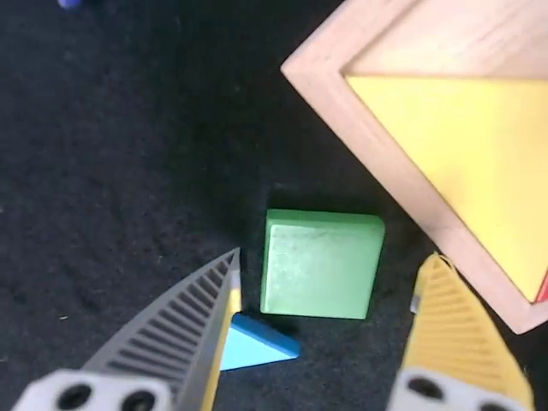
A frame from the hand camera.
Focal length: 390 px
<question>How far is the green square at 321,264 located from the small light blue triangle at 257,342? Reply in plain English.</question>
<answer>A string stretched from the green square at 321,264 to the small light blue triangle at 257,342 would measure 36 mm.</answer>
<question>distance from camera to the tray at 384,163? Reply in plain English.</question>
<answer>The distance between the lens and the tray at 384,163 is 109 mm.</answer>
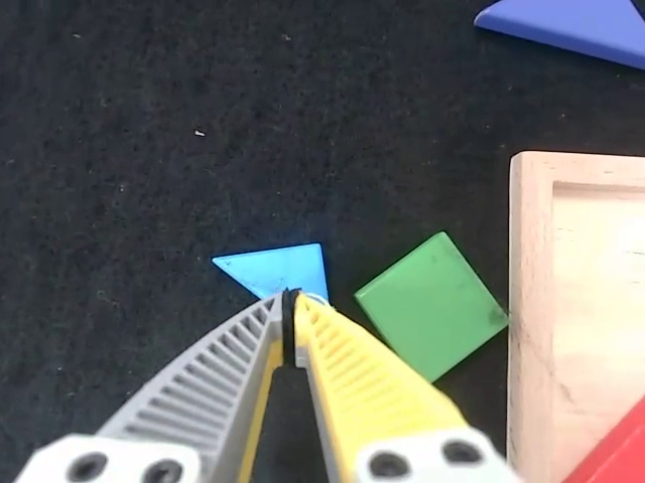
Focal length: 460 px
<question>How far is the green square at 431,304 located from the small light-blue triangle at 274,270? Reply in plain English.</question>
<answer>A string stretched from the green square at 431,304 to the small light-blue triangle at 274,270 would measure 49 mm.</answer>
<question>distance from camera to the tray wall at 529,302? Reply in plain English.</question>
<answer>The distance between the lens and the tray wall at 529,302 is 145 mm.</answer>
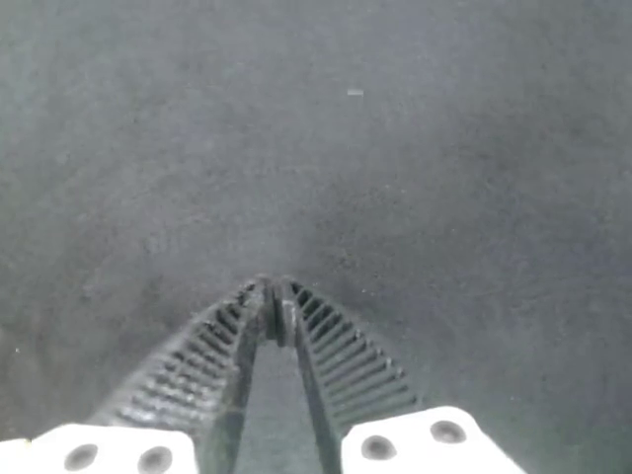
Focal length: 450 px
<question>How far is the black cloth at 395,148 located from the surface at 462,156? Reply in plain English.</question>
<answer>A string stretched from the black cloth at 395,148 to the surface at 462,156 would measure 20 mm.</answer>
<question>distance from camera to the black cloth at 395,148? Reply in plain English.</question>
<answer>The distance between the lens and the black cloth at 395,148 is 134 mm.</answer>
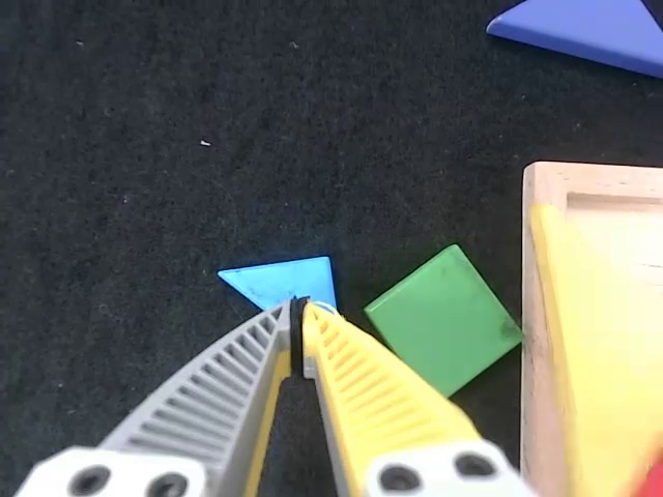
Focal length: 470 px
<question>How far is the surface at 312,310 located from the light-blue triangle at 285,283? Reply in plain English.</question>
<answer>A string stretched from the surface at 312,310 to the light-blue triangle at 285,283 would measure 23 mm.</answer>
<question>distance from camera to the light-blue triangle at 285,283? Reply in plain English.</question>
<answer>The distance between the lens and the light-blue triangle at 285,283 is 141 mm.</answer>
